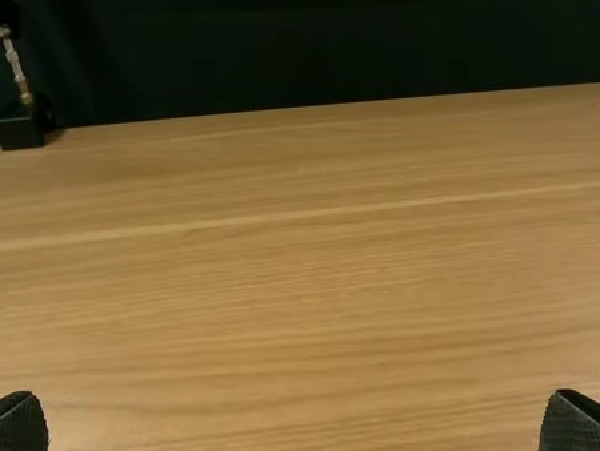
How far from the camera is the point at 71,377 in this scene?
0.291 meters

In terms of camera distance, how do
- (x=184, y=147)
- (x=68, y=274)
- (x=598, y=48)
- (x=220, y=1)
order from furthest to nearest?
(x=598, y=48) → (x=220, y=1) → (x=184, y=147) → (x=68, y=274)

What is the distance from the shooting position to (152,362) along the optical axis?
0.298 m

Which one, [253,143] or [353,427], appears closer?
[353,427]

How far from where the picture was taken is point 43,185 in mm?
484

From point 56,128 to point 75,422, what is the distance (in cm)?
47.5

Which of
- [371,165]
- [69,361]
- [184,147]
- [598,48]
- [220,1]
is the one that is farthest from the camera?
[598,48]

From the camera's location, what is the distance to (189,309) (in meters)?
0.336

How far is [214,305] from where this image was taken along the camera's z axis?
13.28 inches

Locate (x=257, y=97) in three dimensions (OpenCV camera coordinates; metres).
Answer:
(-0.059, -0.176, 0.713)

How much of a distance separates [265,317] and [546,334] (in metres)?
0.169

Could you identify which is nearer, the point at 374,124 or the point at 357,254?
the point at 357,254

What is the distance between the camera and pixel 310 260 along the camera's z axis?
0.374 metres

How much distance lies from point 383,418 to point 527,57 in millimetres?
626

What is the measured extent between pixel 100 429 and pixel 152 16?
0.539 metres

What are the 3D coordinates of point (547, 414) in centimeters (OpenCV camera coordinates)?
(4.5, 3.4, 9.3)

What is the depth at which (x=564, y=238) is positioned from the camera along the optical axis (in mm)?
386

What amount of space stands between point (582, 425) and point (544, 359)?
23.3 centimetres

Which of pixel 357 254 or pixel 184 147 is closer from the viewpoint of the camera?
pixel 357 254

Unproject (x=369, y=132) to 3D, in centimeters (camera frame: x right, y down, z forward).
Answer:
(7.4, -9.9, 55.6)

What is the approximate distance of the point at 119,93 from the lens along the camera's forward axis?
27.35 inches

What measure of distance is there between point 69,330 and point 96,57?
0.463 metres

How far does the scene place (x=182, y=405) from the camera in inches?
10.74
